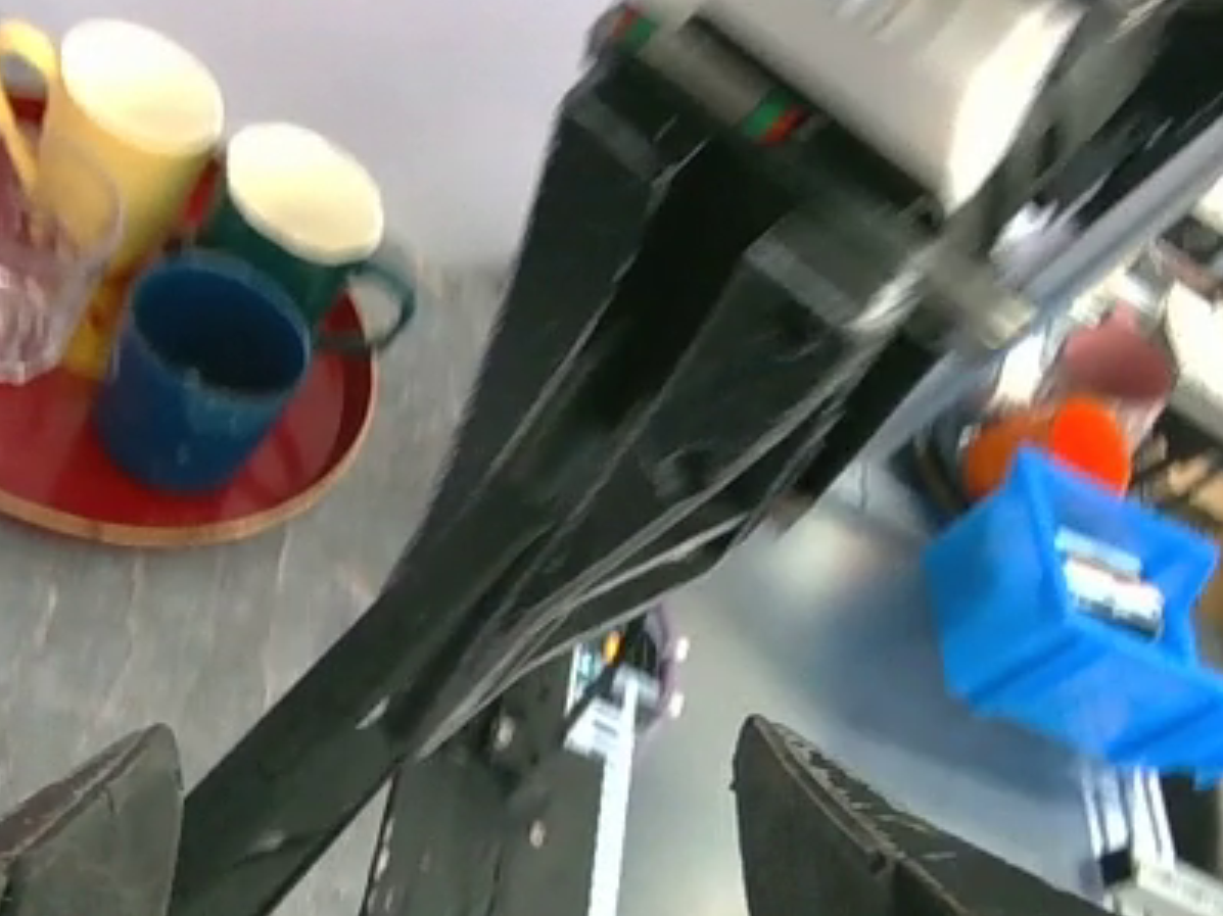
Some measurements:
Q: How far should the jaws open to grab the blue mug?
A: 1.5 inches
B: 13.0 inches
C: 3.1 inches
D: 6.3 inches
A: C
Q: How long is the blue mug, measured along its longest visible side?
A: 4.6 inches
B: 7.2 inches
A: A
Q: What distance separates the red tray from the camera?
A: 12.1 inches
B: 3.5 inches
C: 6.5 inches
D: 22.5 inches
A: D
